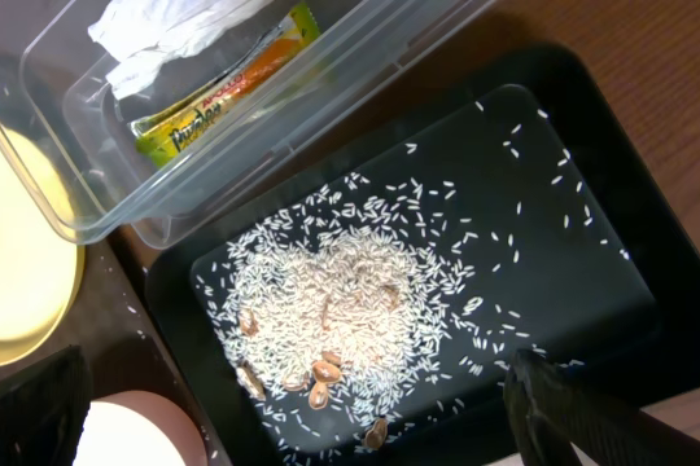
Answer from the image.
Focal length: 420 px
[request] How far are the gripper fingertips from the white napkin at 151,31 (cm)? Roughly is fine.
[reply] 25 centimetres
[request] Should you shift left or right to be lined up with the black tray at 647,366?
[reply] right
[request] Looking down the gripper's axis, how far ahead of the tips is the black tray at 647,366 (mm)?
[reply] 106 millimetres
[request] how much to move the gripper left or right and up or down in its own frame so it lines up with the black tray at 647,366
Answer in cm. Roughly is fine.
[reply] 19 centimetres to the right, 9 centimetres down
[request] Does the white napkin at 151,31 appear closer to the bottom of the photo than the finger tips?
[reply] no
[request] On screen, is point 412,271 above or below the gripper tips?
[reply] above
